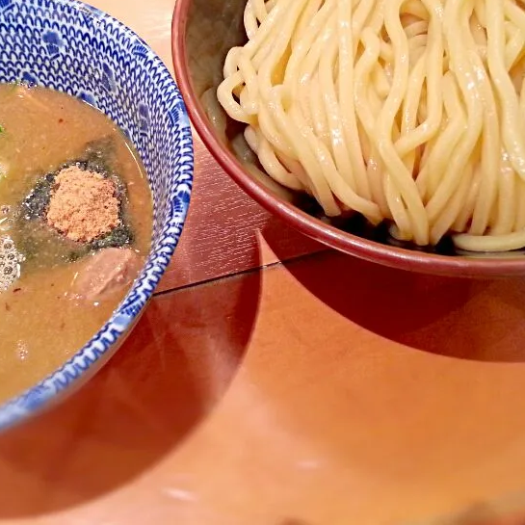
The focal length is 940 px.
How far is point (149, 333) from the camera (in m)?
0.32
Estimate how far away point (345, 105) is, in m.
0.32
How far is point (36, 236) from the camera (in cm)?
31.5
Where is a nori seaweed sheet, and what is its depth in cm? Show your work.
Location: (41, 196)
Endpoints: (22, 253), (114, 170)
Apparent size = sqrt((114 - 22)^2 + (253 - 170)^2) = 124 px
Real size: about 4.2 cm
Depth = focal length * real size / apparent size = 940 * 4.2 / 124 = 31.8 cm
